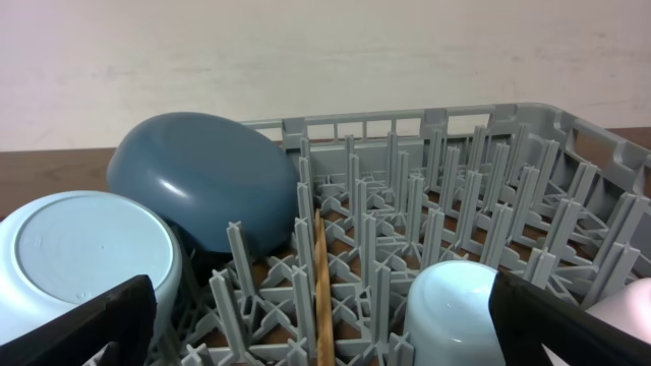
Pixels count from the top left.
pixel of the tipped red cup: Not in frame
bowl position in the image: (82, 255)
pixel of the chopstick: (322, 285)
